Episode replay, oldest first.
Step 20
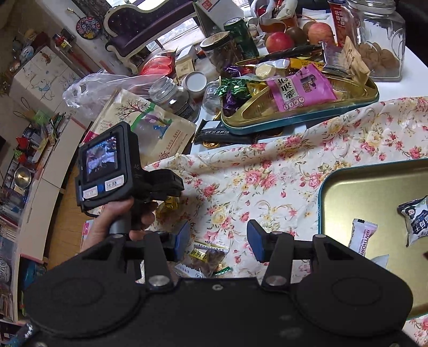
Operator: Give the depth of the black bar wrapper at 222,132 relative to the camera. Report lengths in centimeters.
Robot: 37
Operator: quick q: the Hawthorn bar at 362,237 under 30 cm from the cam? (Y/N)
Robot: Y
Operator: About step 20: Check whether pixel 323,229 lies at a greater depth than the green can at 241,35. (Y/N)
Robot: N
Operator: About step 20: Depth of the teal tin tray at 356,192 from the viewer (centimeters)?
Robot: 23
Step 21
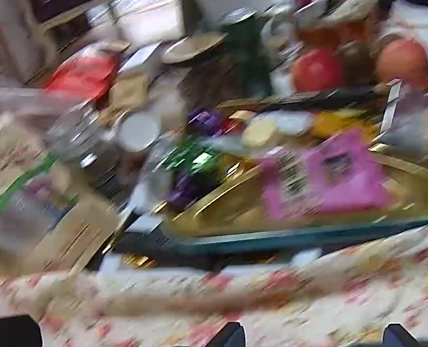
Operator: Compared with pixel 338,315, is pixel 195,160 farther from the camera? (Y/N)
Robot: Y
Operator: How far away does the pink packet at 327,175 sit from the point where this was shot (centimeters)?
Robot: 36
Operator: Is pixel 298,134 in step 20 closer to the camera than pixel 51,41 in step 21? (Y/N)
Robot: Y
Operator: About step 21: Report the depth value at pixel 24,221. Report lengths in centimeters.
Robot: 43
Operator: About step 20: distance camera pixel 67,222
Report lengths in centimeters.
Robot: 124
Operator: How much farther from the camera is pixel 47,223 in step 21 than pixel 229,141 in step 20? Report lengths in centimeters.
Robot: 7
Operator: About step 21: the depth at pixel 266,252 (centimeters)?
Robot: 38
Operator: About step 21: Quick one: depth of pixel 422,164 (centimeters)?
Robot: 35
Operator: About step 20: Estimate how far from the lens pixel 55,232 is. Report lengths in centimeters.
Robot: 130
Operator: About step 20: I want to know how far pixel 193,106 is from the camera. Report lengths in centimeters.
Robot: 46
